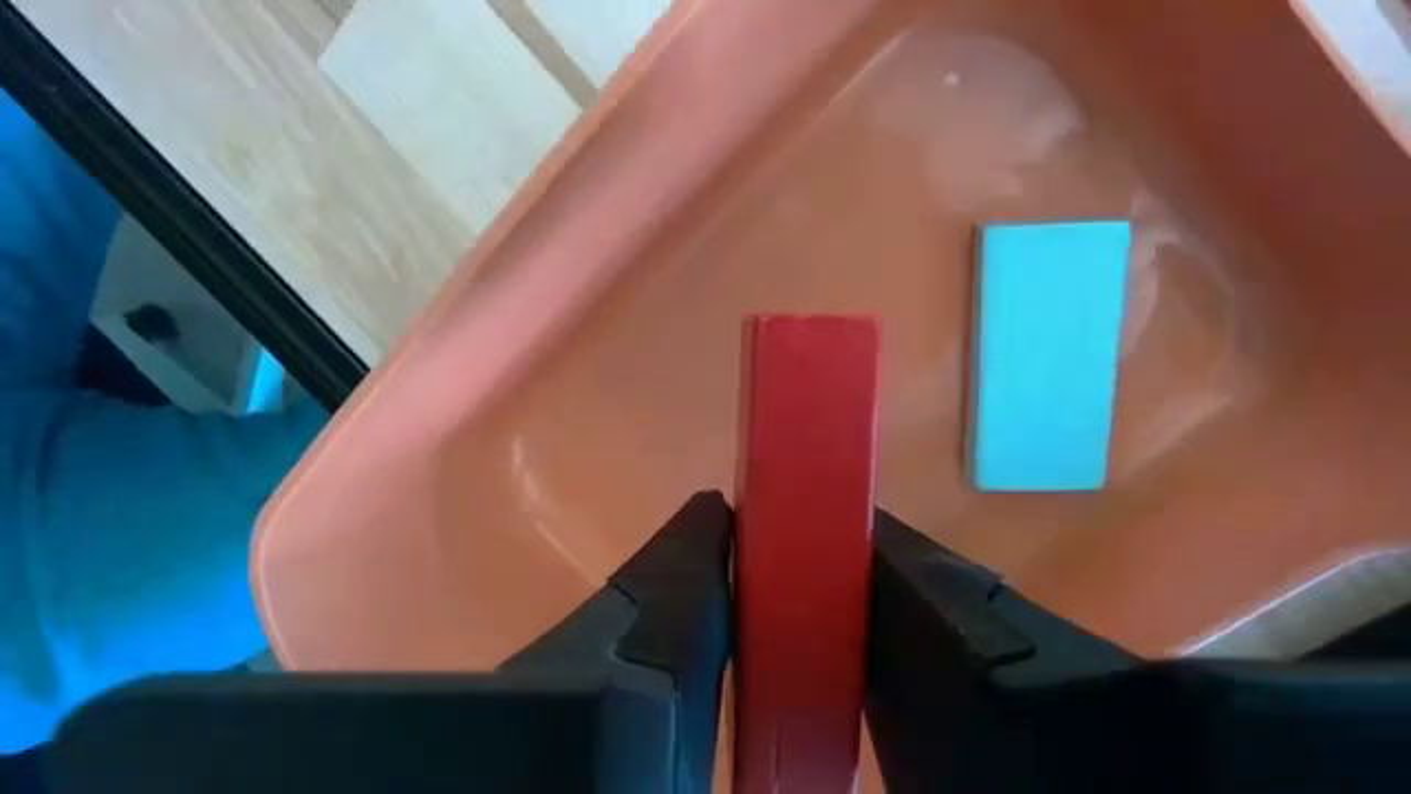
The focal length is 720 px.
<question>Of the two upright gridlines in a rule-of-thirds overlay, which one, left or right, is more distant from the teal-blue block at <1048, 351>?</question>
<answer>left</answer>
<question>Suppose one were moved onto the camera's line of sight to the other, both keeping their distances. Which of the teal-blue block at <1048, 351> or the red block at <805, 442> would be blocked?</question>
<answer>the teal-blue block</answer>
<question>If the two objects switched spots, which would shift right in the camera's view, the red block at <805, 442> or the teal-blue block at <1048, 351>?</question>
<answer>the red block</answer>
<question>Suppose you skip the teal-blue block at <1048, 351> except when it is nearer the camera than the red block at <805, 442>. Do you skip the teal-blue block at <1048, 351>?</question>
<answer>yes</answer>
